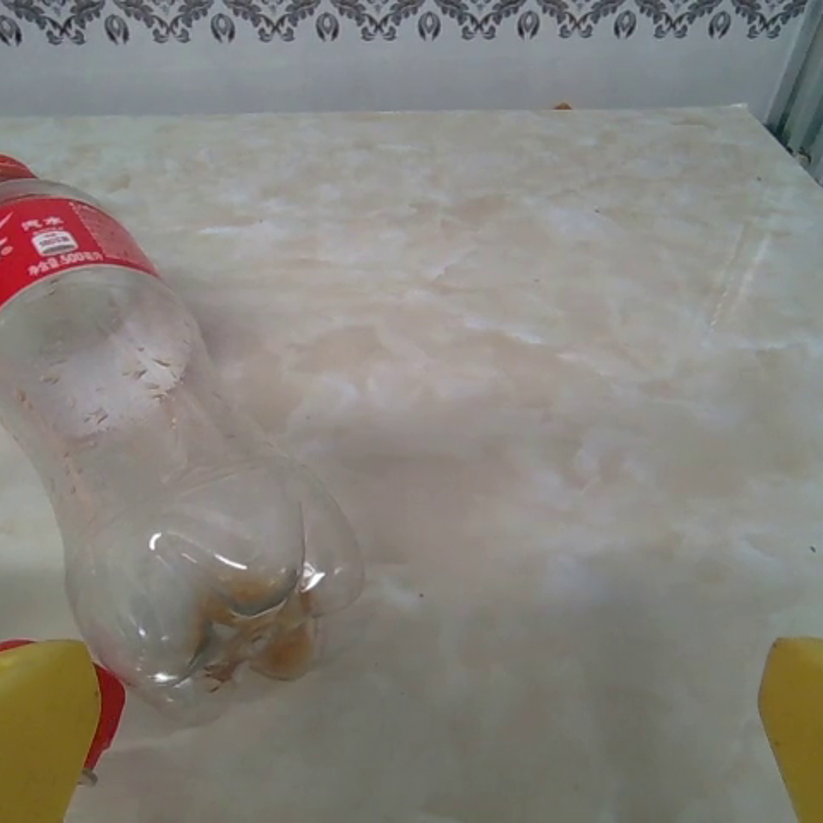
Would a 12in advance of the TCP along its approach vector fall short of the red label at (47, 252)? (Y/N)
N

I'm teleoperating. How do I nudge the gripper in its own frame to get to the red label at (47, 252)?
It's 108mm to the left, 32mm up and 124mm forward in the gripper's frame.

